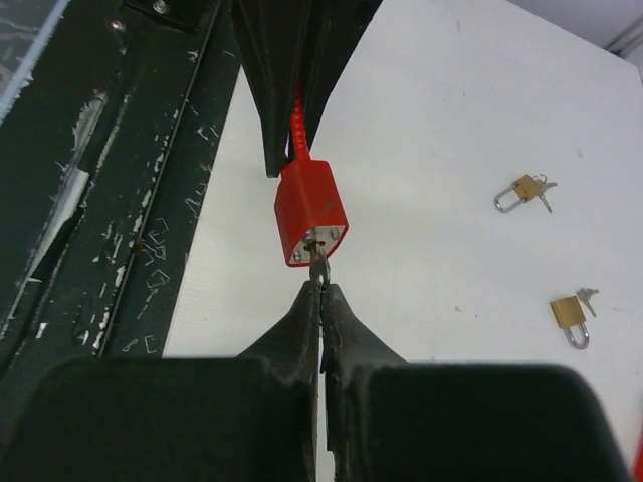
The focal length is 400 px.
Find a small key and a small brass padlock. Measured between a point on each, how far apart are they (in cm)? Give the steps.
Small key: pixel (586, 293), depth: about 47.2 cm
Small brass padlock: pixel (568, 311), depth: about 44.0 cm
Difference in the image plane: about 4.5 cm
Depth difference = 47.2 - 44.0 = 3.2 cm
Straight-line distance = sqrt(difference in the image plane^2 + depth difference^2) = sqrt(4.5^2 + 3.2^2) = 5.5 cm
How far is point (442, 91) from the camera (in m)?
0.52
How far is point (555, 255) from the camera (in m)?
0.48
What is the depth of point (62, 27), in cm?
35.4
